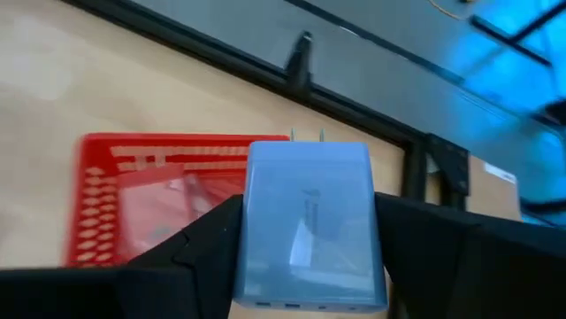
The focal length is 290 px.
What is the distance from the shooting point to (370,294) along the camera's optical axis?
0.08 m

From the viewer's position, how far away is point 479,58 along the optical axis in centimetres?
200.7

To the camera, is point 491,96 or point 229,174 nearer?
point 229,174

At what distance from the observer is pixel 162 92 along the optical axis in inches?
10.90

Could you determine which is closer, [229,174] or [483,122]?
[229,174]

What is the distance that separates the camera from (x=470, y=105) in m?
1.79

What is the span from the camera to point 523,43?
2.21 m

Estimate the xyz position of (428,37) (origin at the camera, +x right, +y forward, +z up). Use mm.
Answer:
(981, 1907, 804)

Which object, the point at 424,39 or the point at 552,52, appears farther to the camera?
the point at 552,52

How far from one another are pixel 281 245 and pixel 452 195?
0.969 feet

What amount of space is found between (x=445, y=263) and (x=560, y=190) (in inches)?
95.13

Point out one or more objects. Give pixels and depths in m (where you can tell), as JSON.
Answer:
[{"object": "pale-blue block", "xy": [308, 191], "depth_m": 0.096}, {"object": "red mesh basket", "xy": [133, 195]}]

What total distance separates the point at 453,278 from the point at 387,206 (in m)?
0.03

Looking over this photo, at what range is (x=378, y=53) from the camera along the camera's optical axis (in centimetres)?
169.6

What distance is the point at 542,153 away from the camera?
1.85 meters

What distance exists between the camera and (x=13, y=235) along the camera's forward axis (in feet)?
0.67

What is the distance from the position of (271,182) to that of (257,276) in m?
0.03

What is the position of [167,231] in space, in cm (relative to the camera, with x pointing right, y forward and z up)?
(-8.1, 20.3, -5.2)
